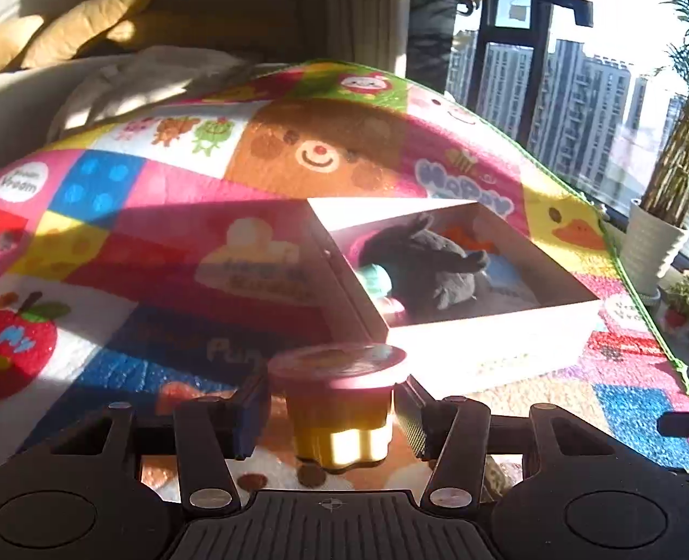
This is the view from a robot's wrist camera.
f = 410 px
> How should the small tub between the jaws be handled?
Grip it gently around its sides and keep it upright so the lid stays on.
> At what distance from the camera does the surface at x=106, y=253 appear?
Approximately 14.5 inches.
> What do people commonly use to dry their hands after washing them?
A towel
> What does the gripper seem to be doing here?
It seems to be picking up or moving a small lidded tub near an open box of toys.
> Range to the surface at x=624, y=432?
Approximately 9.7 inches.
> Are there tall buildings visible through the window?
Yes, several tall buildings.
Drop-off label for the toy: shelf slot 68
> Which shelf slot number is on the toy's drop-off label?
Slot 68
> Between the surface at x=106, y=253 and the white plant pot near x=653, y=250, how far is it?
Approximately 73.8 inches.
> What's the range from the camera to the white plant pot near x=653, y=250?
Approximately 54.4 inches.
